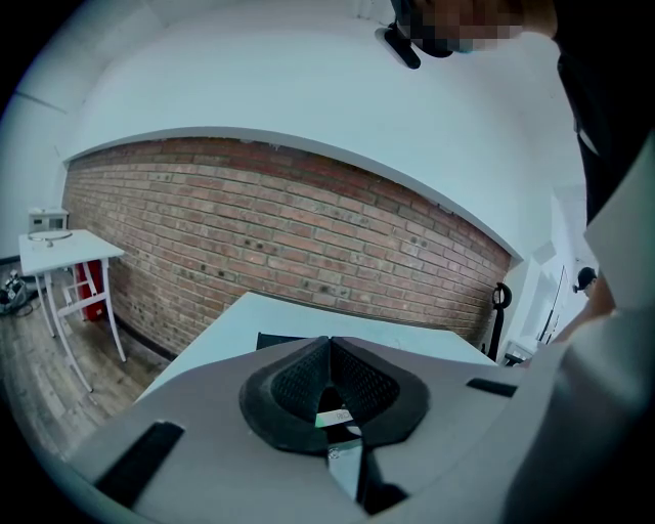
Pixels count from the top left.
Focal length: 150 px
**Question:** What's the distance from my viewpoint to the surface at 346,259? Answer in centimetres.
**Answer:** Around 70.0 cm.

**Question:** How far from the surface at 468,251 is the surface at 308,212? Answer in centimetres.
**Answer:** That's roughly 98.2 cm.

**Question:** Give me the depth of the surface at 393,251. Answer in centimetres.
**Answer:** I'd estimate 71.9 cm.

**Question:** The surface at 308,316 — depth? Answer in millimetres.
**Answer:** About 595 mm from the camera.

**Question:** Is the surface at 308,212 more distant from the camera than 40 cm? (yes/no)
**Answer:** Yes.

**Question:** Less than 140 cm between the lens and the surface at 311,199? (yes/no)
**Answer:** Yes.

